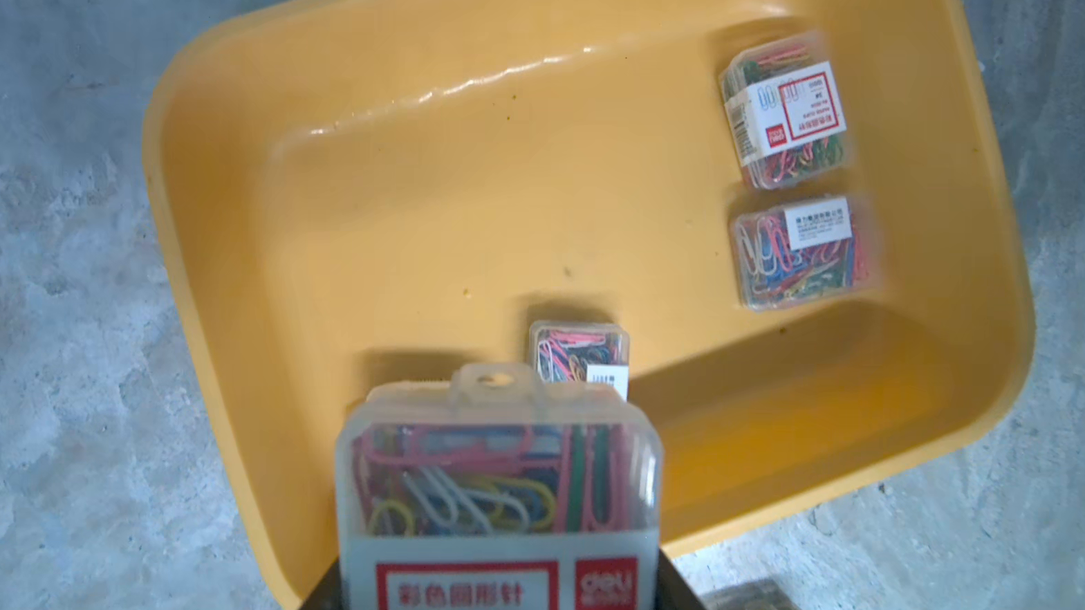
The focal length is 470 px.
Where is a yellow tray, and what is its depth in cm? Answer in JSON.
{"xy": [440, 160], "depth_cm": 25.7}
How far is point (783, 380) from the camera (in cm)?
27.2
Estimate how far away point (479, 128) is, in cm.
25.8
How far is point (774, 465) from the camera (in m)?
0.227
